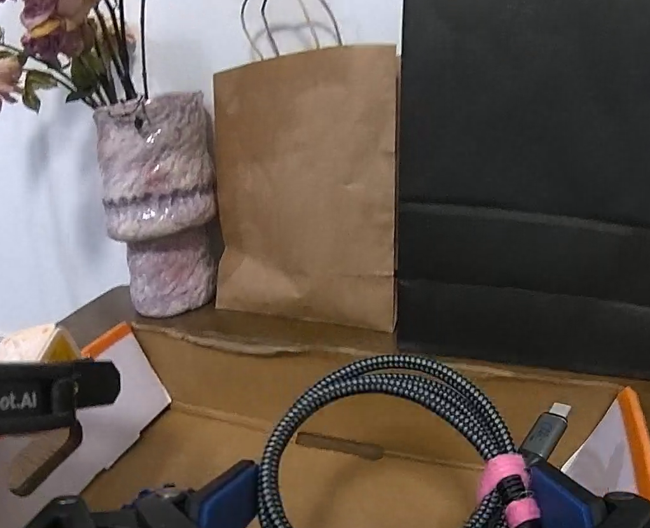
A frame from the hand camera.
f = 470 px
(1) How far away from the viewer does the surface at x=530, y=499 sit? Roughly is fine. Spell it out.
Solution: Eleven centimetres.
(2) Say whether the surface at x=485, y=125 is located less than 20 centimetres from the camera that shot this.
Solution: No.
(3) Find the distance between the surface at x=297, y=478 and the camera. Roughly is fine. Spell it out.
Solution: Twenty-six centimetres.
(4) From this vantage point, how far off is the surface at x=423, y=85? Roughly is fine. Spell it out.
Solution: Thirty-four centimetres.
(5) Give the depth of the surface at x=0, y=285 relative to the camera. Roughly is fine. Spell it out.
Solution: Eighty-five centimetres.
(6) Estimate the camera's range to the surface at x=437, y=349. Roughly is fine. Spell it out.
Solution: Thirty-nine centimetres.
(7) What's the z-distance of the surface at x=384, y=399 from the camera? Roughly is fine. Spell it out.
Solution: Twenty-six centimetres.
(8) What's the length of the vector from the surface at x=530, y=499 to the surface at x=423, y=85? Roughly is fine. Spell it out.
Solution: Thirty-one centimetres.
